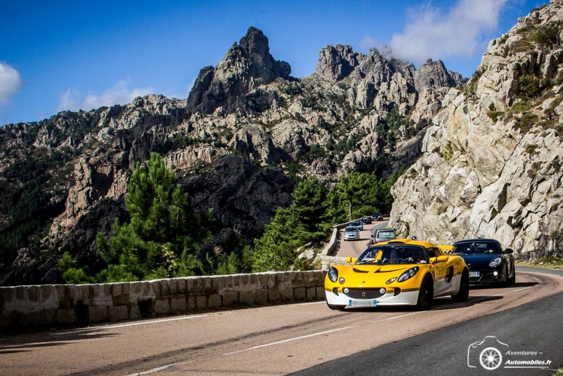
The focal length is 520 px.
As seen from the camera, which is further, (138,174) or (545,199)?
(545,199)

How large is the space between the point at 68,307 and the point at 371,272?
5828mm

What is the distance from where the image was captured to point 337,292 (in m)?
10.8

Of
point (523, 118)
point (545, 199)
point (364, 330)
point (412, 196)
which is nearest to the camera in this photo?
point (364, 330)

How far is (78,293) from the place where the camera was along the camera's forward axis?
952 centimetres

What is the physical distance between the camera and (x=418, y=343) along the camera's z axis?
7082 millimetres

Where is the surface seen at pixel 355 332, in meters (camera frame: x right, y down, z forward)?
(1.18, 2.29, 8.29)

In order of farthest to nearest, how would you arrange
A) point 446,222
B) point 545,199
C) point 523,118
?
point 446,222
point 523,118
point 545,199

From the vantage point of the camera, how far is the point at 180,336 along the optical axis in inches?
326

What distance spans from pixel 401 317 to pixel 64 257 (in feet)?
85.3

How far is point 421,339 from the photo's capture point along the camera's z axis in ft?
24.4

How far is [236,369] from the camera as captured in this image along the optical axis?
5641 millimetres

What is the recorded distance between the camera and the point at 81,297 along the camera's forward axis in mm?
9578

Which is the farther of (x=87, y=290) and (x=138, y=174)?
(x=138, y=174)

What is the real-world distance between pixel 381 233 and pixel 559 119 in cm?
1815

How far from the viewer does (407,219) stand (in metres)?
71.9

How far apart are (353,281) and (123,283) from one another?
457 cm

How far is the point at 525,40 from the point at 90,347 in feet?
190

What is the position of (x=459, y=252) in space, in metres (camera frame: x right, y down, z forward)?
(5.99, 2.16, 17.47)

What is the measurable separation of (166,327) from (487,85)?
5058 centimetres

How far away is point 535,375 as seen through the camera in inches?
213

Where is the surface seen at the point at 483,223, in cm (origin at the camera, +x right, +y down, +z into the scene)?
(1735, 303, 4481)

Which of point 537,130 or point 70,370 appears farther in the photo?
point 537,130
